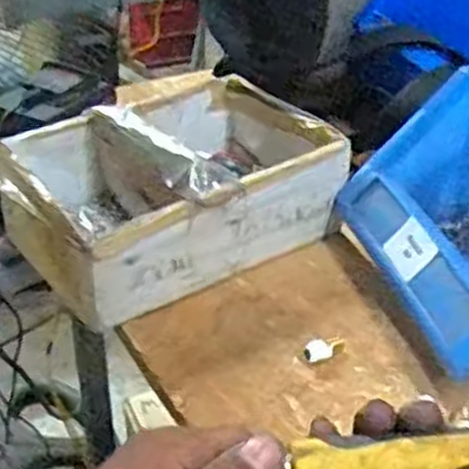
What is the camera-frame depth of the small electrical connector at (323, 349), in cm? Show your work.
Edge pixels: (302, 354), (344, 343)
Physical size across the view ≈ 2.7 cm
Size in pixels = √((344 − 302)² + (354 − 343)²) = 43 px
Focal length ≈ 810 px
Depth = focal length × physical size ÷ size in pixels = 810 × 2.7 ÷ 43 = 50.9 cm
